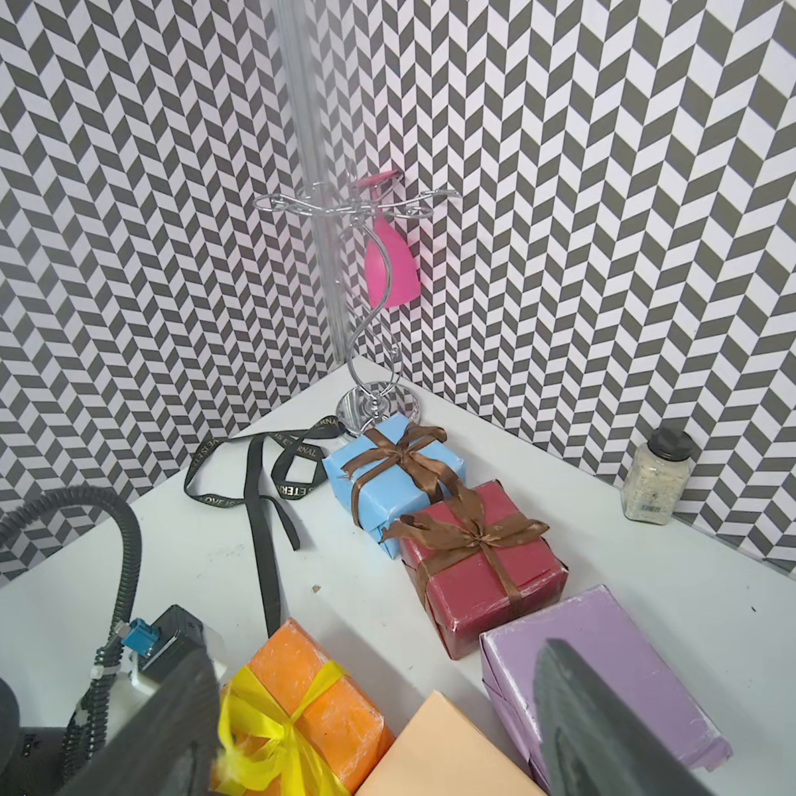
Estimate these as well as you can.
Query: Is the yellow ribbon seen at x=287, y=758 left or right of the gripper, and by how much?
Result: Close to 5.0 cm to the left.
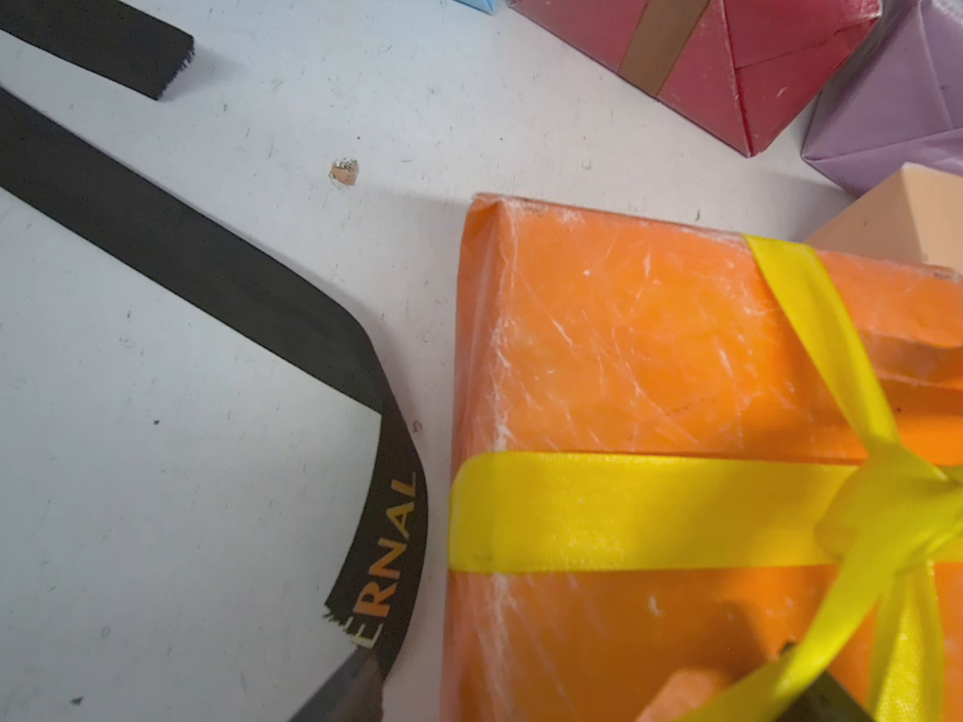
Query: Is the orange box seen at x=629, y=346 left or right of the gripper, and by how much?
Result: Close to 1.9 cm to the right.
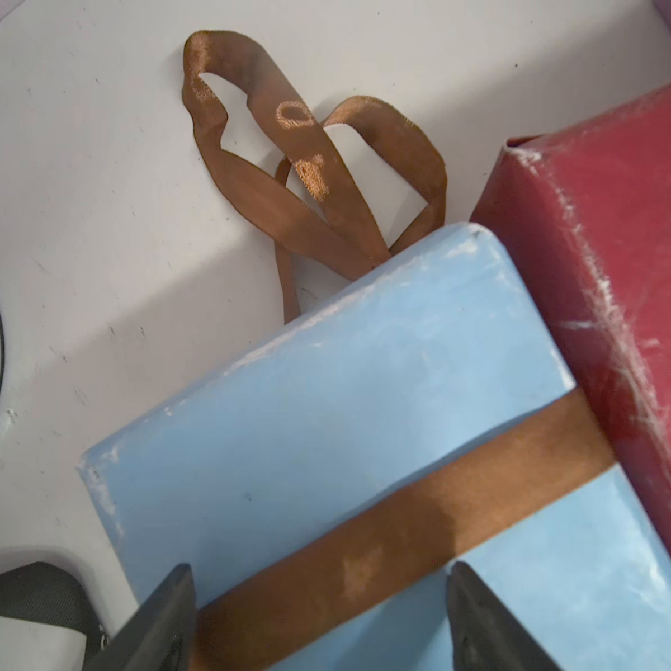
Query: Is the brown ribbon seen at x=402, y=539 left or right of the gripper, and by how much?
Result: Close to 2.7 cm to the right.
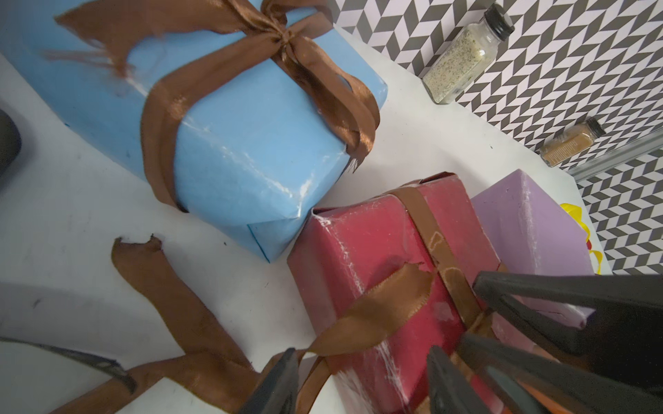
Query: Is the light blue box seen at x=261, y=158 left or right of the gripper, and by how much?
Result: Close to 3.8 cm to the left.
